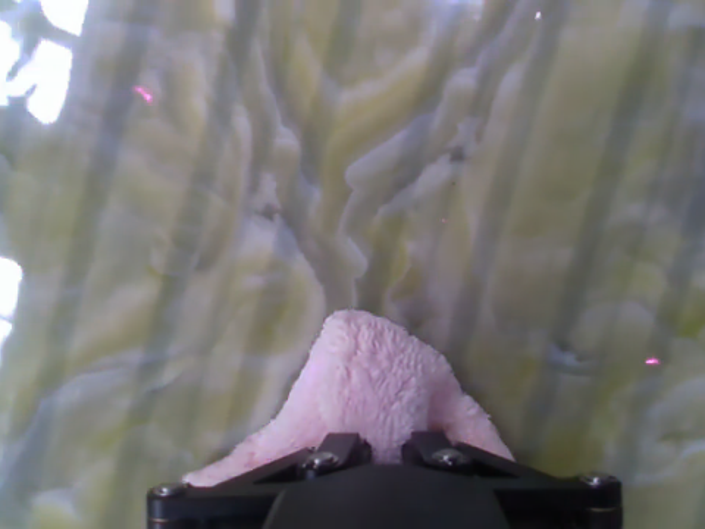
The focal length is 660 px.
**Estimate how far from the lens pixel <77, 24> is. Reply in plain English.**
Roughly 11.0 inches.

**Depth to pixel <627, 152>, please. Reply in plain English.**
That's 10.1 inches.

**Distance of pixel <34, 344> from the lens? Reply in plain English.**
Pixel <34, 344> sits about 11.5 inches away.

